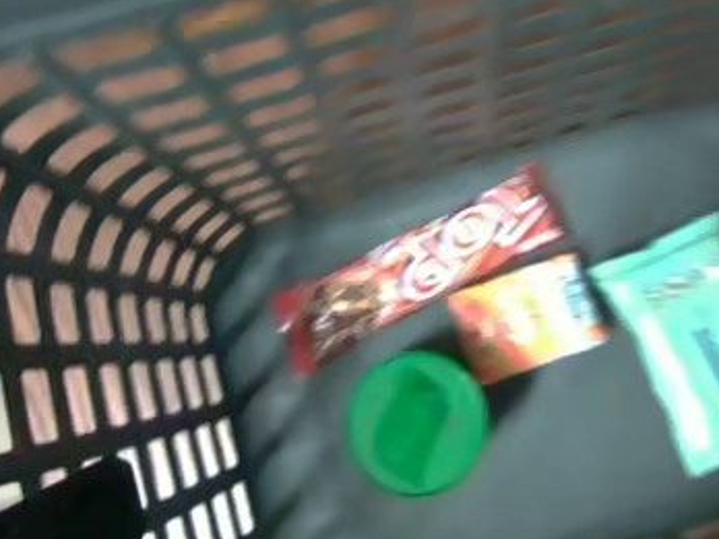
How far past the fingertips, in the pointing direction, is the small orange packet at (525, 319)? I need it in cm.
~24.4 centimetres
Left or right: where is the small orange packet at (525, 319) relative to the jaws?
right
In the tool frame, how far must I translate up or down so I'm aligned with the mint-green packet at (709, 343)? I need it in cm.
13.0 centimetres down
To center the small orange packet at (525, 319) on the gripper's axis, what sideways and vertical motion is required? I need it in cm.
4.0 centimetres right, 11.7 centimetres down
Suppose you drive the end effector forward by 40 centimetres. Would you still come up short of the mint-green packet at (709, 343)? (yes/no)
no
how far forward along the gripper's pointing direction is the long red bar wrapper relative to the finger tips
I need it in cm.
~26.9 centimetres
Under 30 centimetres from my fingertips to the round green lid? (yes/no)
yes
